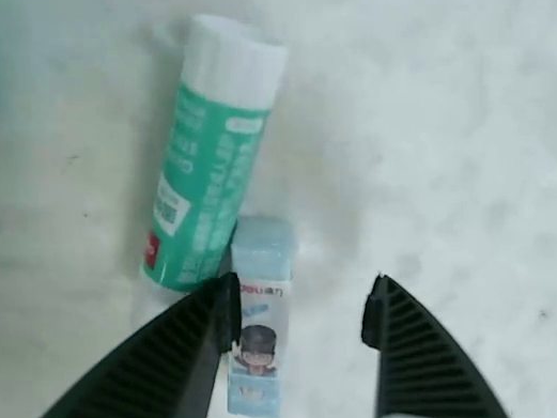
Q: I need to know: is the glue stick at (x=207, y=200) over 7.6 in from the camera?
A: no
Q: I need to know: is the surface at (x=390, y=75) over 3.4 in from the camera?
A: yes
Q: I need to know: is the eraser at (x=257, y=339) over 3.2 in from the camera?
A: yes
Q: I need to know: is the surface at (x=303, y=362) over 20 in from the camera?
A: no
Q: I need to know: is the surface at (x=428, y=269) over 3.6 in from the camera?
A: yes
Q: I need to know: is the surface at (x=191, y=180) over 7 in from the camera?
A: no
